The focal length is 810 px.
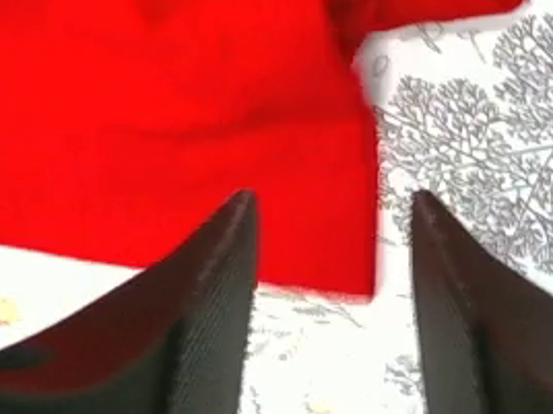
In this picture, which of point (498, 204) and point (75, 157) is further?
point (75, 157)

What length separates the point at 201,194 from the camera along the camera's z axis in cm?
28.6

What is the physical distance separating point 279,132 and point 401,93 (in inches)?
1.68

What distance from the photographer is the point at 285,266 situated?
0.941 ft

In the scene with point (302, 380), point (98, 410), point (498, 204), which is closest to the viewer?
point (98, 410)

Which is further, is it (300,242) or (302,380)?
(302,380)

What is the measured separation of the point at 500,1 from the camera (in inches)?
8.78

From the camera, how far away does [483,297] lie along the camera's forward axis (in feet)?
0.309

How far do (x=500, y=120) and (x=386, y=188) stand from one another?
0.044 m

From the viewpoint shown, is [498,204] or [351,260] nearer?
[498,204]

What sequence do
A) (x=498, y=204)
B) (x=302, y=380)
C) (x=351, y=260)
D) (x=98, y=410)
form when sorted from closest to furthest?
(x=98, y=410) → (x=498, y=204) → (x=351, y=260) → (x=302, y=380)

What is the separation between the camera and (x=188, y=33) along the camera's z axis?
0.840 feet

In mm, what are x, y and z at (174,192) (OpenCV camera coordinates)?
(-35, -6, 289)

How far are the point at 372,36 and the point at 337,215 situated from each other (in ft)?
0.203

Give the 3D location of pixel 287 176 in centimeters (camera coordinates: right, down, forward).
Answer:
(0.4, -1.1, 27.1)

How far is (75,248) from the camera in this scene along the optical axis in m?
0.315

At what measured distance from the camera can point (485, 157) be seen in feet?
0.809

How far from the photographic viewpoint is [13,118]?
297 mm

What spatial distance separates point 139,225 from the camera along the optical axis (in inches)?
11.83

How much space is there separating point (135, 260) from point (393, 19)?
0.135 meters

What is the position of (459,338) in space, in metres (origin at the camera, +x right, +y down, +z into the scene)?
(0.021, 0.015, 0.092)

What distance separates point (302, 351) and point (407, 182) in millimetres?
80
